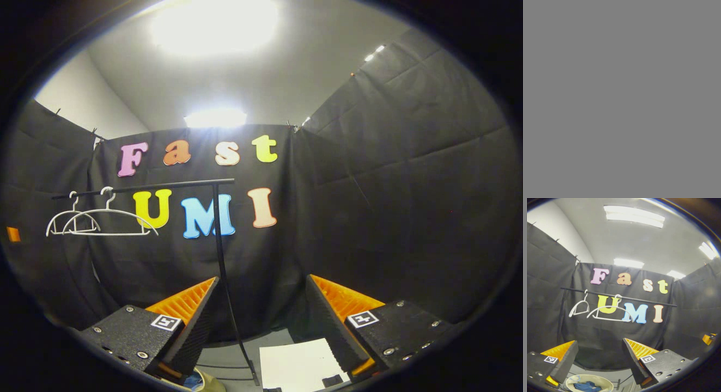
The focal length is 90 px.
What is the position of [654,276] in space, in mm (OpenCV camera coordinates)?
(586, -375, 1521)

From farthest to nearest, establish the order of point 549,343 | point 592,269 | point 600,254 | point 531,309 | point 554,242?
point 600,254 > point 592,269 > point 554,242 > point 549,343 > point 531,309

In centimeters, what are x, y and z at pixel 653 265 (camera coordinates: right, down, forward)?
(137.1, -140.9, 337.0)

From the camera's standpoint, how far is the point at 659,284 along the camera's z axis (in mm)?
1480

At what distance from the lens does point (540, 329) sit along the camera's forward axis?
0.567m

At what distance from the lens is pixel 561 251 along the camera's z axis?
0.932m

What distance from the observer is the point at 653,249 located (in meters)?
2.354

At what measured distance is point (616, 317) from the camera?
3.906 feet

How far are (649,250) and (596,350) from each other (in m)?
3.228

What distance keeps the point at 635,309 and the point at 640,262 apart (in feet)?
8.859

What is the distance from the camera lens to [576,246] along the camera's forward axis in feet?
5.332

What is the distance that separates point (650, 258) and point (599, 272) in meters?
2.437

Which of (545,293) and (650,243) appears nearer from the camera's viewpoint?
(545,293)

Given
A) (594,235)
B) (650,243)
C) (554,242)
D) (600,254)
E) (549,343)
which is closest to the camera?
(549,343)

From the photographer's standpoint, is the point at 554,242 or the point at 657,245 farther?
the point at 657,245

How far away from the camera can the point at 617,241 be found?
213.5 cm

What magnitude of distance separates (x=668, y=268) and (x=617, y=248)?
2.407 m

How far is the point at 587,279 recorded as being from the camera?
4.335 feet

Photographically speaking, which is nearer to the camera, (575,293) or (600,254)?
(575,293)

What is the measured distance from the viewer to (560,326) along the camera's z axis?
91.9 cm

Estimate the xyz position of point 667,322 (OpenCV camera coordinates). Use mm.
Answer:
(757, 492, 1257)

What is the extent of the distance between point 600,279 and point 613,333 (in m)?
0.985

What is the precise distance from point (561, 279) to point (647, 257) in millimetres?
2974
